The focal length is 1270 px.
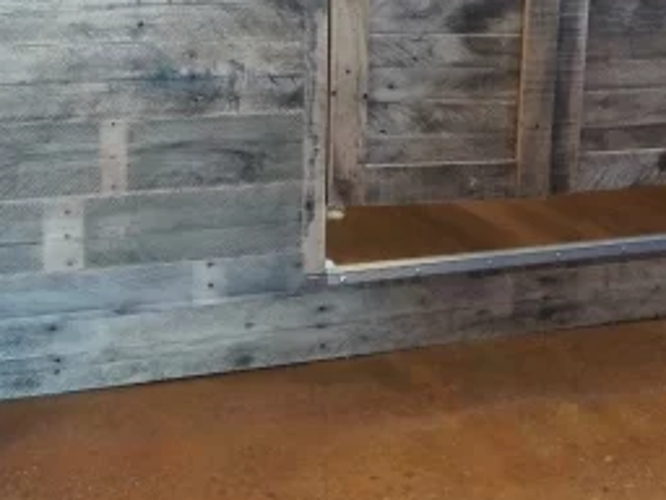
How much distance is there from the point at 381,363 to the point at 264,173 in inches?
21.2

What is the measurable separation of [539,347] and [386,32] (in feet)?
2.82

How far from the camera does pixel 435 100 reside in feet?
9.81

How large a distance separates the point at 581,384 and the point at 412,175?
62cm

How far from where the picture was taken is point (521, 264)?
3.16m

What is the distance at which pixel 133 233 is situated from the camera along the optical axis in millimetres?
2774

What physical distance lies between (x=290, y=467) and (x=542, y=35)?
4.05 ft

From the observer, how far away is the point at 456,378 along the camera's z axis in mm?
2907

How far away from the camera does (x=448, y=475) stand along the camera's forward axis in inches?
95.4

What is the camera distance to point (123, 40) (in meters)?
2.66

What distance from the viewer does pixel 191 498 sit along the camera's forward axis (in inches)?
91.4

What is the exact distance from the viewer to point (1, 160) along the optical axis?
264cm

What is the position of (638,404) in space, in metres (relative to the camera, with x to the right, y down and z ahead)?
(0.67, 0.34, 2.77)

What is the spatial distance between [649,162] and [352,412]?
3.64 feet

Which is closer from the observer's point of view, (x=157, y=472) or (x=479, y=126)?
(x=157, y=472)

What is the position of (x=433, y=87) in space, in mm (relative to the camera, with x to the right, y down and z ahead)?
(236, -383, 2980)

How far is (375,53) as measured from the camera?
2.90 m

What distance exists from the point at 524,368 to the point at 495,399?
22cm

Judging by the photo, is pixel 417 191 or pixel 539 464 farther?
pixel 417 191

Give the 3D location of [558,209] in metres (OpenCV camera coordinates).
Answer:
(0.80, -0.14, 4.47)

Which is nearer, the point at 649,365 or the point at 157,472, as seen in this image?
the point at 157,472
